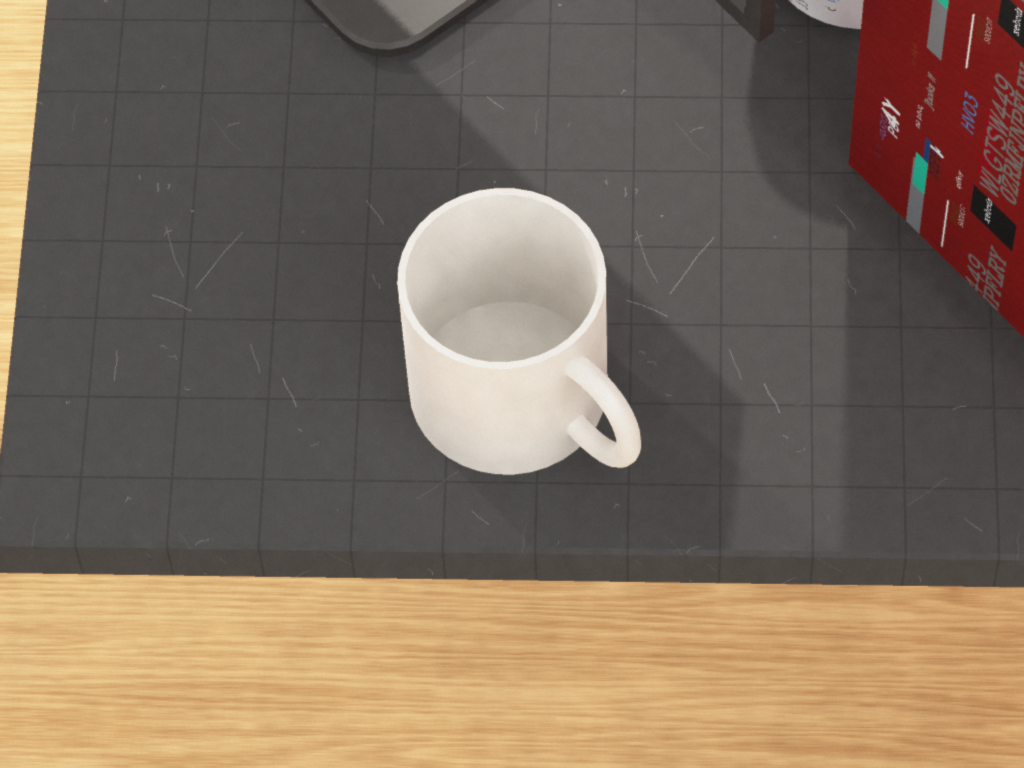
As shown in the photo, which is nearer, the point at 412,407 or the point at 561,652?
the point at 412,407

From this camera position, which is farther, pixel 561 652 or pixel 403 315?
pixel 561 652

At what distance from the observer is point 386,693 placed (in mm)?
2259

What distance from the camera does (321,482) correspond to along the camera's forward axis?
1.623 metres

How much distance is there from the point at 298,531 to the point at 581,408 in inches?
5.05

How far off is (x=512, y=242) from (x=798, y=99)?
170mm

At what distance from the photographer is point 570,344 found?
154.5cm

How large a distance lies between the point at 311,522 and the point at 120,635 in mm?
689

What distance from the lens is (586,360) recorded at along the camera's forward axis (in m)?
1.556

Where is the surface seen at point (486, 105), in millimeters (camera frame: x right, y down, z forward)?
(-11, -122, 1709)

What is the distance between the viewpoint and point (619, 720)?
2.247 meters

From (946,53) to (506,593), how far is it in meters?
0.806

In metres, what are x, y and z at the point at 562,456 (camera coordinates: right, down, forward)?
(0.021, 0.030, 1.622)

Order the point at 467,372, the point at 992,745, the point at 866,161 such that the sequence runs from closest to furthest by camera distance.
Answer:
the point at 467,372 → the point at 866,161 → the point at 992,745

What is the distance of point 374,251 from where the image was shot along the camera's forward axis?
167.5cm

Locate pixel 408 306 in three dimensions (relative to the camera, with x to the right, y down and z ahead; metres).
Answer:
(-0.041, -0.031, 1.556)

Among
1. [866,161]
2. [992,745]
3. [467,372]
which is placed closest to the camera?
[467,372]

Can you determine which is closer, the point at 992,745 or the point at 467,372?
the point at 467,372

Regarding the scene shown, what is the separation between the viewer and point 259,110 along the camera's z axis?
1.711 meters

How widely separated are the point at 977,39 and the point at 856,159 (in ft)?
0.565

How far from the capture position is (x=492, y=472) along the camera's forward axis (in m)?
1.621

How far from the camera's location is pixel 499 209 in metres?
1.590

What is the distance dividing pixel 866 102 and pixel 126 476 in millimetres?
348
